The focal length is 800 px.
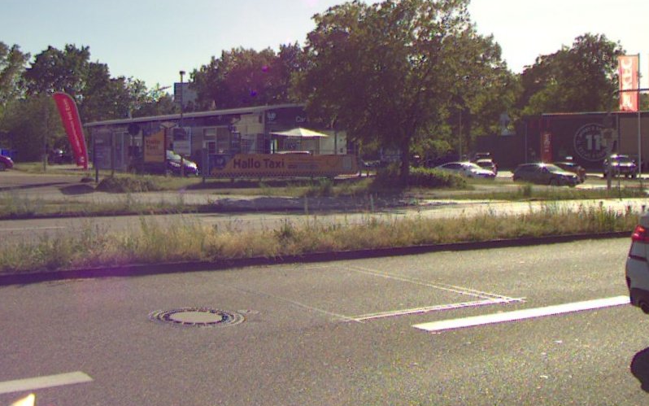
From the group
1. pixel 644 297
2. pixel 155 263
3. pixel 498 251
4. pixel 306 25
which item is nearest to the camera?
pixel 644 297

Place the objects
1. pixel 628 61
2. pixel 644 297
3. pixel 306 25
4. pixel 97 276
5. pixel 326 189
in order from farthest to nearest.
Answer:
pixel 628 61 > pixel 306 25 > pixel 326 189 > pixel 97 276 > pixel 644 297

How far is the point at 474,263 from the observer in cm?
1047

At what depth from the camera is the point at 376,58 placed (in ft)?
114

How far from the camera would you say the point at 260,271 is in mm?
9400

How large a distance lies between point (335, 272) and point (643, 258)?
12.4 ft

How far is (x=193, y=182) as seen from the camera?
33600 mm

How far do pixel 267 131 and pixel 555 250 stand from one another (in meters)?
37.4

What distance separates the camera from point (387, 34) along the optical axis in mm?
35130

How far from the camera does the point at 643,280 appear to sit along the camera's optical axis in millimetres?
6375

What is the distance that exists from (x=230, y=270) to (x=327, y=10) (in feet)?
84.1

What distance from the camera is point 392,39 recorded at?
34513mm

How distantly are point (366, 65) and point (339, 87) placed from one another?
1899 millimetres

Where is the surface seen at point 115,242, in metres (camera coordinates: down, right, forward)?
(0.46, -2.49, 9.37)

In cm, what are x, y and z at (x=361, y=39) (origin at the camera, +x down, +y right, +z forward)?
(-656, 149, 3347)

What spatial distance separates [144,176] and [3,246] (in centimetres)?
2445

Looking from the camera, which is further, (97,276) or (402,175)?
(402,175)

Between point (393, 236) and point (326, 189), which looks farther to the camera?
point (326, 189)

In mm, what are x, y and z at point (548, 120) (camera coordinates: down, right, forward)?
(-8073, 21966, 83269)

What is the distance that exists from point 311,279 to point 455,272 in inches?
73.6

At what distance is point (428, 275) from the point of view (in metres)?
9.43

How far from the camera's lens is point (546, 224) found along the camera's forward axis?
14.1 m

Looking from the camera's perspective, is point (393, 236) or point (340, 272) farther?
point (393, 236)
